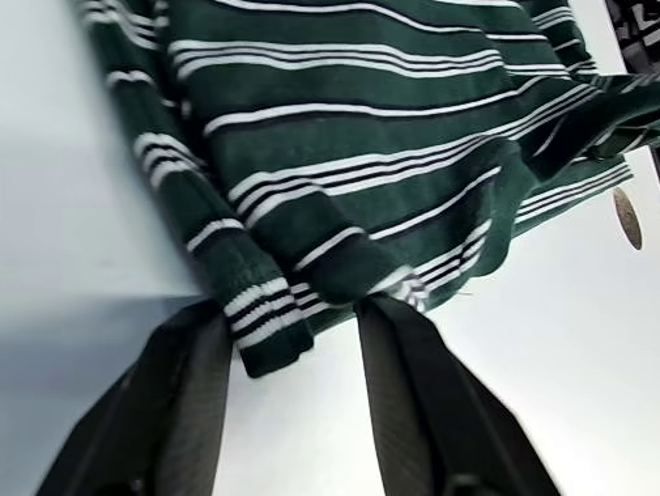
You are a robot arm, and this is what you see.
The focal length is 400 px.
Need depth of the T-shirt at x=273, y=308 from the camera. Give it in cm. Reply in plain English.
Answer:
The distance between the lens and the T-shirt at x=273, y=308 is 9.0 centimetres.
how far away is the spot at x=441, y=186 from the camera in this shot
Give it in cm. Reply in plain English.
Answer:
The estimated depth of the spot at x=441, y=186 from the camera is 16.2 centimetres.
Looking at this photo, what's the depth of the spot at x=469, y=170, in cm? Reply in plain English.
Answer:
The z-distance from the camera to the spot at x=469, y=170 is 17.2 centimetres.
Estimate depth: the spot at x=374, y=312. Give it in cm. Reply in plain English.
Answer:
The estimated depth of the spot at x=374, y=312 from the camera is 8.2 centimetres.
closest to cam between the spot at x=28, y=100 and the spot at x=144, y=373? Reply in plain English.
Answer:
The nearer to the camera, of the spot at x=28, y=100 and the spot at x=144, y=373, is the spot at x=144, y=373.
